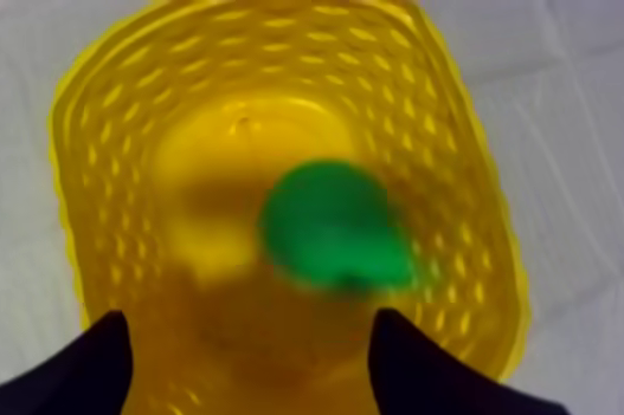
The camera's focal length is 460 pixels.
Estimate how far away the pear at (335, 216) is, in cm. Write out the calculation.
Actual size ~ 8.4 cm
Edges: (329, 158), (343, 293)
Size in the image = sqrt((343 - 329)**2 + (293 - 158)**2) = 136 px
Depth = focal length * actual size / size in the image = 460 * 8.4 / 136 = 28.4 cm
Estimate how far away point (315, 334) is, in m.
0.27
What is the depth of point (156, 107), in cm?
25.2
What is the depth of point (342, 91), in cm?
27.0
